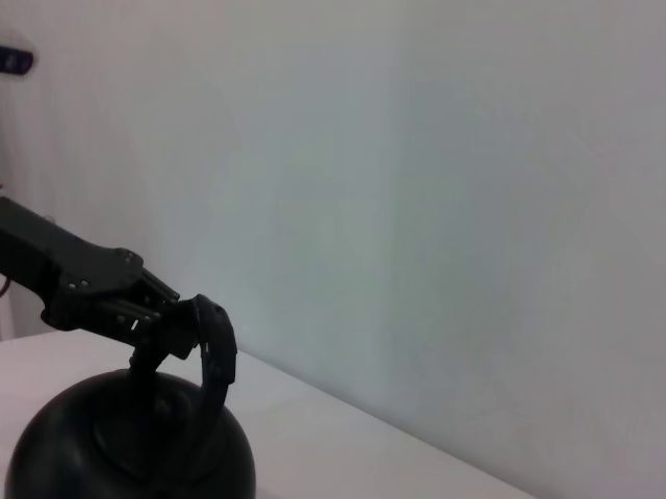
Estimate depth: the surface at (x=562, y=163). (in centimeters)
approximately 40.5 cm
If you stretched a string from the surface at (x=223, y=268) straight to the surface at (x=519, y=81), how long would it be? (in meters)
approximately 0.417 m
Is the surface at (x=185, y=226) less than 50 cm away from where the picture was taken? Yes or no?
no
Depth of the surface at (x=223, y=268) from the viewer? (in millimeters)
approximately 721 mm
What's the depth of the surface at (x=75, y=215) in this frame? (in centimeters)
approximately 99.9 cm
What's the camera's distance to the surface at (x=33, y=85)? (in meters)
approximately 1.015 m
